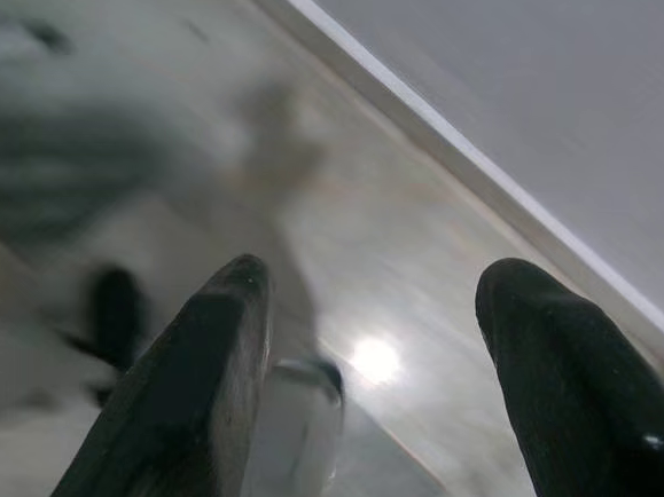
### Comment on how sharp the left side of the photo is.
The left side is badly blurred, so the shapes there are hard to make out.

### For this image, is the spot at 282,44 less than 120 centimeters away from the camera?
yes

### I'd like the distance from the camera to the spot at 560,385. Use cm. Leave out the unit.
6.5

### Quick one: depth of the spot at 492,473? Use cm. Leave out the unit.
61.9

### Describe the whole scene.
Two black gripper fingers reach in from the bottom over a glossy, pale floor, where a bright light is reflected. A plain grey wall with a pale strip along its base runs diagonally across the upper right. On the left are a blurry grey-green shape and a dark shape, and a pale, rounded object sits behind the left finger.

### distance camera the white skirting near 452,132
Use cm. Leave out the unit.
54.4

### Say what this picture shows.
Two dark gripper fingers are held above a shiny, pale floor beside a wall, with a pale, rounded object partly hidden behind the left finger.

